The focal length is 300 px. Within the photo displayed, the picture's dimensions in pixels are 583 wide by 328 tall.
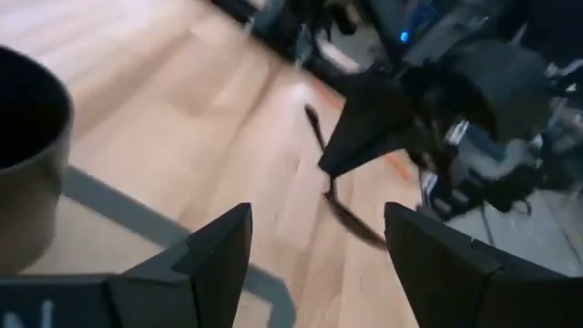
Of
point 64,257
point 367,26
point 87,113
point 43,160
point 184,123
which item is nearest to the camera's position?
point 43,160

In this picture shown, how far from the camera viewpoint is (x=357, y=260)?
367mm

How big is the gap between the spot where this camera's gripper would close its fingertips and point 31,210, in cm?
14.3

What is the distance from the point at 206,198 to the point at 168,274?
252mm

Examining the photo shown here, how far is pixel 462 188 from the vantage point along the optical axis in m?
0.71

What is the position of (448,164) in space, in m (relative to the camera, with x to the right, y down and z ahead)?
(0.131, -0.002, 0.248)

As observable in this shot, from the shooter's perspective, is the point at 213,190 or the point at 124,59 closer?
the point at 213,190

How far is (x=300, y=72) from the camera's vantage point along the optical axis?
56.9cm

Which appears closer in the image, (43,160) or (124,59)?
(43,160)

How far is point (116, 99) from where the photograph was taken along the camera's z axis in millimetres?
311

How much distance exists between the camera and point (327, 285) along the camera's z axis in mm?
320

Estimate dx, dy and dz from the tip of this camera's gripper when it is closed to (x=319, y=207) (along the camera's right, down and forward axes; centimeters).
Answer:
(2.3, 3.3, 27.3)

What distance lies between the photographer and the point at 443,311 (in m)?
0.07

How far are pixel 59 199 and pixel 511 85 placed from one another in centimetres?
32.6

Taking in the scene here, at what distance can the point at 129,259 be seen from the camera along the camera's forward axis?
232 mm

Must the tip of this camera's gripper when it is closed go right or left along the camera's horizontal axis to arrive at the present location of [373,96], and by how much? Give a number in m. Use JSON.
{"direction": "right", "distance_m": 0.047}

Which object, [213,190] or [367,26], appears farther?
[213,190]

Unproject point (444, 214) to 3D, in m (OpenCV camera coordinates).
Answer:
(0.380, 0.121, 0.743)

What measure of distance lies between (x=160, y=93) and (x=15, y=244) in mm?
229

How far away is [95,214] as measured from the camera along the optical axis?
237 millimetres

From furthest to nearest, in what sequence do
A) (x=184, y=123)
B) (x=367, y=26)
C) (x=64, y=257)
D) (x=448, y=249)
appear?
(x=184, y=123), (x=64, y=257), (x=367, y=26), (x=448, y=249)

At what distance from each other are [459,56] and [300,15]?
1.317 ft

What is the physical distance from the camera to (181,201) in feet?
0.93

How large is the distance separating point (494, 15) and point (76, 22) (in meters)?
0.42

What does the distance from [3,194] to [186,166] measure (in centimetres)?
19.3

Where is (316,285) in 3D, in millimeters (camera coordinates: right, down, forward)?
(24, 126, 313)

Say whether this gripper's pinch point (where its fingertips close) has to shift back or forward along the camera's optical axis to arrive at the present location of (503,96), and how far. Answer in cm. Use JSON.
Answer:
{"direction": "forward", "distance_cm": 6.3}
